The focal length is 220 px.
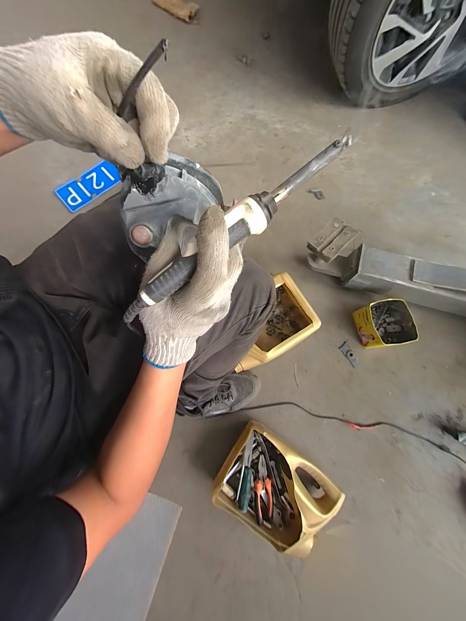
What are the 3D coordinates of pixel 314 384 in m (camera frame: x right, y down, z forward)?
(0.254, 0.232, 0.691)

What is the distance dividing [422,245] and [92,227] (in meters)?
1.016

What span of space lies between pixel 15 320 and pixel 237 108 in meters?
1.198

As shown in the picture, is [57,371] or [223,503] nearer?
[57,371]

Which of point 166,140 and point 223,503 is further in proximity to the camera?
point 223,503

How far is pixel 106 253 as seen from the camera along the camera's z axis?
12.98 inches

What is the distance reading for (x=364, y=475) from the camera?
63.0 centimetres

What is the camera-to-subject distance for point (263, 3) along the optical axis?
3.649ft

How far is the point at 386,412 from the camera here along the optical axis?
0.671m

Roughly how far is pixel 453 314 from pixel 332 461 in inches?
23.91

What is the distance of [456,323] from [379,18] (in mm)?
971

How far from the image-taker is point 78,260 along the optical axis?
331mm

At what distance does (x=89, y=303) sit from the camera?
34.2 cm

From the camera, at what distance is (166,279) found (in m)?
0.181

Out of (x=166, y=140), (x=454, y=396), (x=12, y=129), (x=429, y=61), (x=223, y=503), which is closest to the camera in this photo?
(x=166, y=140)

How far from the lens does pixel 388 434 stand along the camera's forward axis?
25.76 inches

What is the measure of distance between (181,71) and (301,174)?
1.408 meters

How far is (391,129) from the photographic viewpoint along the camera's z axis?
0.931m

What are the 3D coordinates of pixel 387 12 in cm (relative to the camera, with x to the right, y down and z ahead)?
(46.1, -89.0, 66.0)

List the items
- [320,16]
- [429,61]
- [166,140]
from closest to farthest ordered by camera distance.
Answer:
[166,140], [429,61], [320,16]

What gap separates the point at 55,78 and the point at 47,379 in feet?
0.957

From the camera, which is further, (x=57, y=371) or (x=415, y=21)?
(x=415, y=21)

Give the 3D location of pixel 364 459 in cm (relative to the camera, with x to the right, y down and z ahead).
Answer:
(38.2, 43.2, 64.1)
